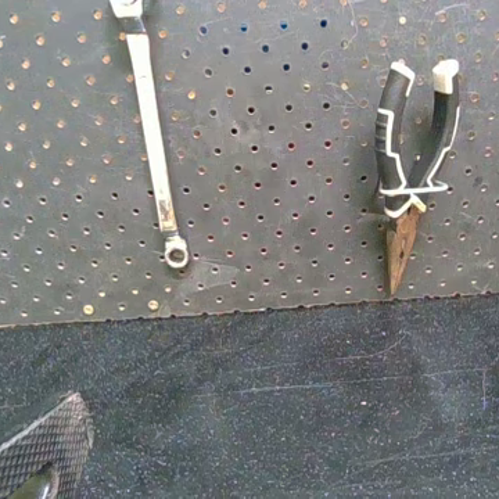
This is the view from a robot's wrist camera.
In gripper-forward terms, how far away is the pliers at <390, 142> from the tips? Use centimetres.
Around 22.2 cm to go.
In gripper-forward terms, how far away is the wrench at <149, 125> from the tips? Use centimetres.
Around 23.6 cm to go.
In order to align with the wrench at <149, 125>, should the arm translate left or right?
I'm going with left.
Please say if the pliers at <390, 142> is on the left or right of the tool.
Right, judging by the image.
